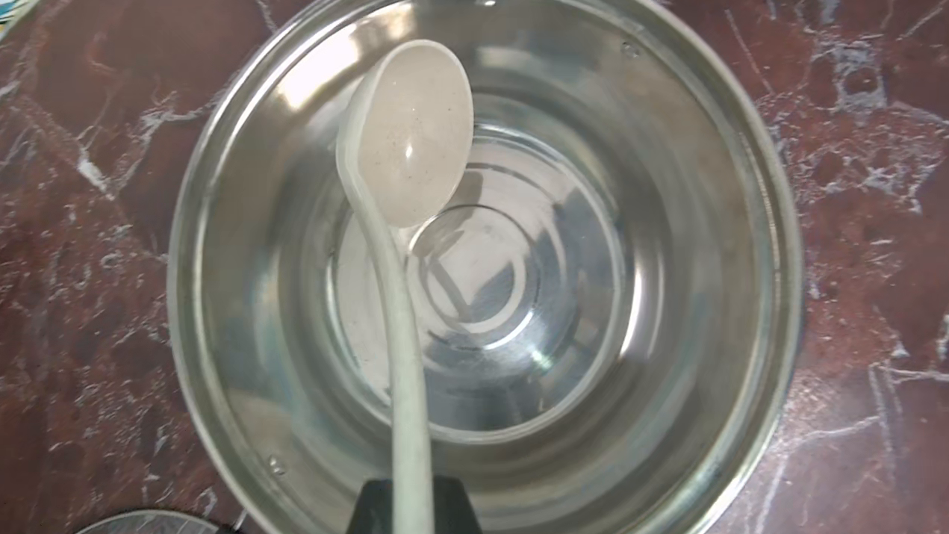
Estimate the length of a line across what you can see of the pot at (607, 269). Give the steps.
Physical span ≈ 26.0 cm
Opposite edges: (177, 209), (797, 345)
Span in pixels = sqrt((797 - 177)^2 + (345 - 209)^2) = 635 px
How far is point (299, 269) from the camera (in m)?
0.288
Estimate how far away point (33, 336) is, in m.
0.369
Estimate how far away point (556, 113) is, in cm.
29.3
